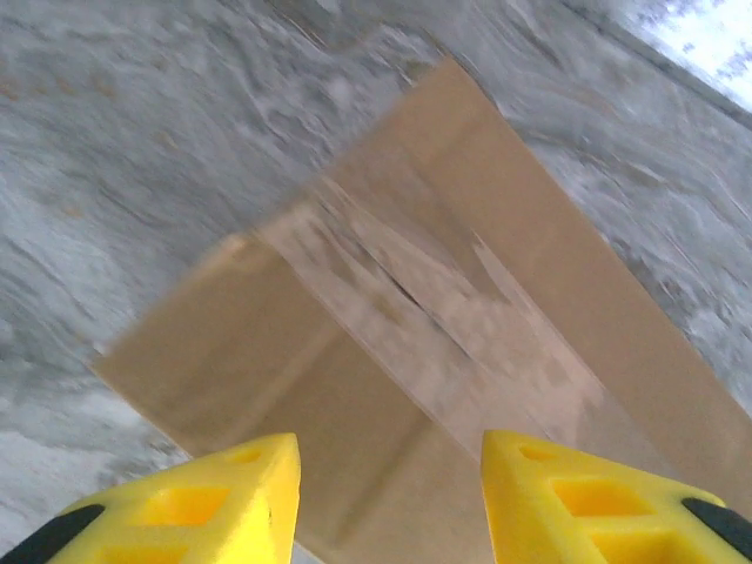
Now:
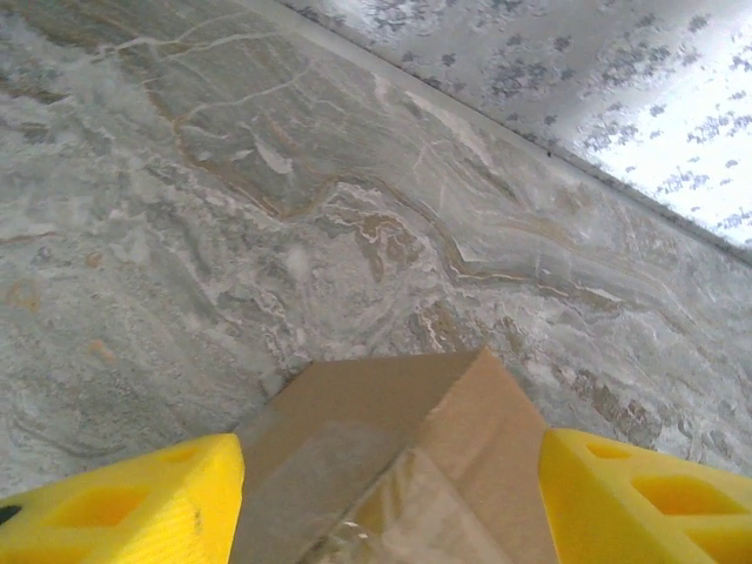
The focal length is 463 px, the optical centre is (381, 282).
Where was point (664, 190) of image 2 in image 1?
[725, 75]
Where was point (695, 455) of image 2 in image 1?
[730, 342]
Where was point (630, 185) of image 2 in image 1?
[688, 70]
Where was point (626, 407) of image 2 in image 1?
[661, 282]
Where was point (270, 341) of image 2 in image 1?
[313, 158]
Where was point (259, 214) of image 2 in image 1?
[306, 44]
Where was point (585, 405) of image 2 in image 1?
hidden
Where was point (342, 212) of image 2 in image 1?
[385, 53]
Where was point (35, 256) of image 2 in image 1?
[113, 54]
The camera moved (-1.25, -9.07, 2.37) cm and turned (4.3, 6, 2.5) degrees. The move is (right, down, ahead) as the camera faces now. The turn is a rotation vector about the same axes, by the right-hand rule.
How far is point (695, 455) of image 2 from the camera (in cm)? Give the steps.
Match in image 1: (730, 342)
Lens distortion: small
Corrected for the turn = (730, 342) rotated by (-4.3, -6, -2.5) degrees = (665, 359)
Parallax in y = 359 - 455 = -96 px
Pixels from centre = 359 - 282 = 77 px
Depth = (focal length * move down - pixels from centre * move ahead) / parallax = (463 * (-9.07) - 77 * 2.37) / (-96) = (-4199.41 - 182.49) / (-96) = -4381.9 / (-96) = 45.6 cm
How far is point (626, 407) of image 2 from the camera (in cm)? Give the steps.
Match in image 1: (661, 282)
Lens distortion: small
Corrected for the turn = (661, 282) rotated by (-4.3, -6, -2.5) degrees = (599, 305)
Parallax in y = 305 - 407 = -102 px
Pixels from centre = 305 - 282 = 23 px
Depth = (focal length * move down - pixels from centre * move ahead) / parallax = (463 * (-9.07) - 23 * 2.37) / (-102) = (-4199.41 - 54.51) / (-102) = -4253.92 / (-102) = 41.7 cm
